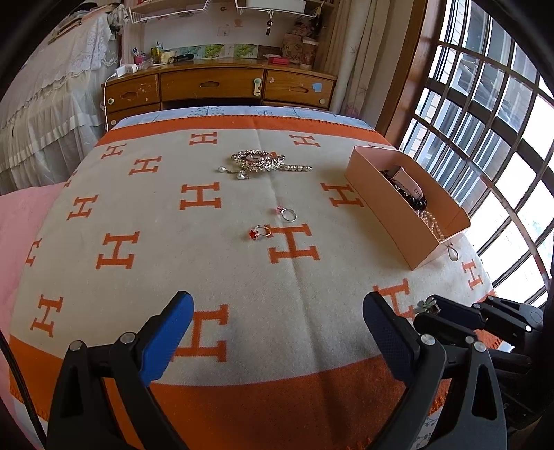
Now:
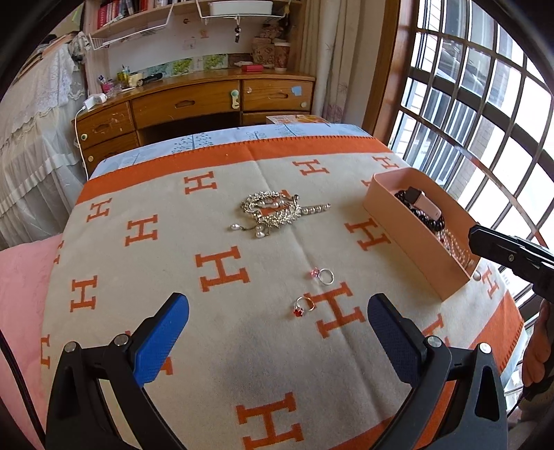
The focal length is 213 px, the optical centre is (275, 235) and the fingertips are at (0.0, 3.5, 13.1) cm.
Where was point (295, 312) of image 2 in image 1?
[251, 234]
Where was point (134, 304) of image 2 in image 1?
[122, 214]
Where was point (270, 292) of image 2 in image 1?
[235, 217]
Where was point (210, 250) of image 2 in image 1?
[195, 182]
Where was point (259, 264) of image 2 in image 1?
[233, 197]
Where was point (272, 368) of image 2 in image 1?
[216, 277]
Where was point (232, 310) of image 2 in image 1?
[198, 225]
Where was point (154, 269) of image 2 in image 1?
[146, 191]
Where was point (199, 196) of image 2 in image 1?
[200, 147]
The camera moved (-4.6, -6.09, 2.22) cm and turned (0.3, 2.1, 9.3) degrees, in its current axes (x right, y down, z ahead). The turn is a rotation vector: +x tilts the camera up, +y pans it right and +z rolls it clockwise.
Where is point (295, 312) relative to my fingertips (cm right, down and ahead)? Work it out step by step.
In image 1: (251, 234)
Lens distortion: small
Without the rotation = (251, 234) rotated by (-0.3, -2.1, -9.3) degrees = (243, 240)
Parallax in y = 240 - 312 = -72 px
Pixels from centre = 240 - 235 = 5 px
Depth = (focal length × move down - pixels from centre × move ahead) / parallax = (213 × (-6.09) - 5 × 2.22) / (-72) = (-1297.17 - 11.1) / (-72) = -1308.27 / (-72) = 18.2 cm
Right of the camera ≈ 1.8 cm
Down from the camera ≈ 6.9 cm
Offset = (right, down, depth) - fingertips = (1.8, 6.9, 18.2) - (0.0, 3.5, 13.1) = (1.8, 3.4, 5.1) cm
Between the fingers? no
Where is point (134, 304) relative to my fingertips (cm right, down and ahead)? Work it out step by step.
In image 1: (122, 214)
Lens distortion: too large to triangulate
Estimated depth ≈ 16.6 cm
Right of the camera ≈ -13.7 cm
Down from the camera ≈ 6.7 cm
Offset = (right, down, depth) - fingertips = (-13.7, 6.7, 16.6) - (0.0, 3.5, 13.1) = (-13.7, 3.2, 3.5) cm
Between the fingers? no
